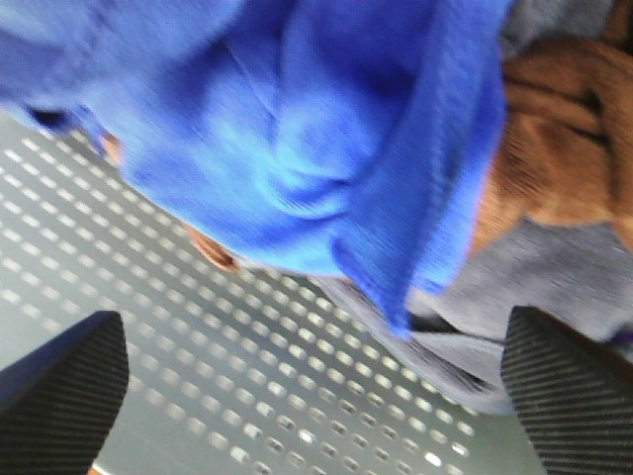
(1) Should the robot shift its gripper right or left to close the space between the gripper and the brown cloth at (564, 128)?
Solution: right
(2) To get the grey cloth at (554, 286) to the horizontal middle of the wrist-camera image, which way does it need to be moved sideways?
Solution: left
(3) From the camera's view, to reach the towel at (327, 139), which way must the grey cloth at (554, 286) travel horizontally?
Solution: left
(4) Which way, up or down in the image, would the grey cloth at (554, 286) have to slide to end up at the brown cloth at (564, 128)?
Solution: up
(5) If the camera-carrying gripper advances 3 centimeters, do the fingertips travel past the point even with the brown cloth at (564, 128)? Yes or no?
Solution: No
(6) with the grey cloth at (554, 286) as reference, is the towel at (327, 139) up or down in the image
Solution: up
